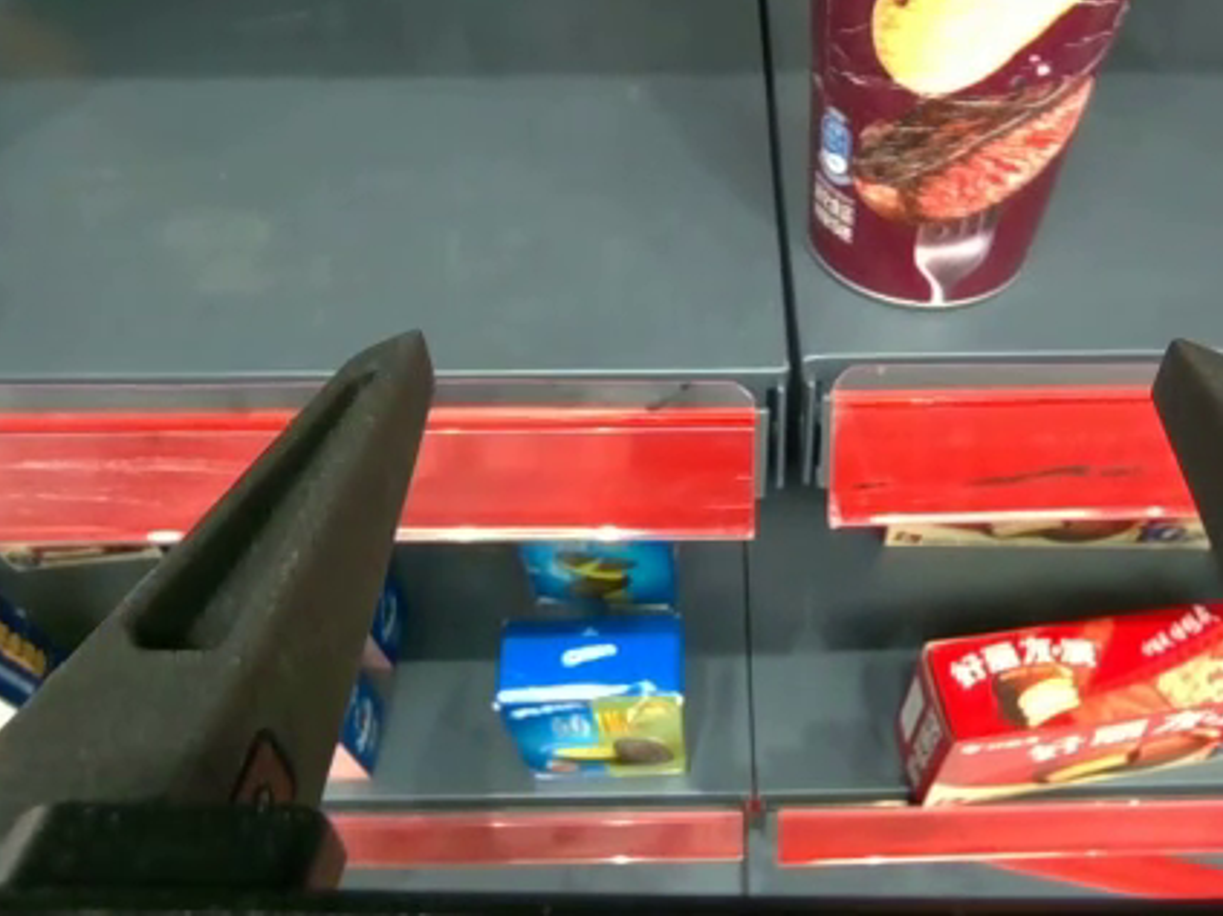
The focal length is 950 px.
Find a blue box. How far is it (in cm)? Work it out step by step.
Location: (585, 700)
Opposite edges: (495, 696), (683, 696)
Span in pixels = 683 − 495 = 188 px
Real span ≈ 9.1 cm
Depth = focal length × real span ÷ span in pixels = 950 × 9.1 ÷ 188 = 46.0 cm
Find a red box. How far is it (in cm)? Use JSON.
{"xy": [1056, 703], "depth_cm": 47.4}
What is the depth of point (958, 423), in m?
0.240
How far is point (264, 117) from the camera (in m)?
0.315
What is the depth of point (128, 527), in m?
0.251
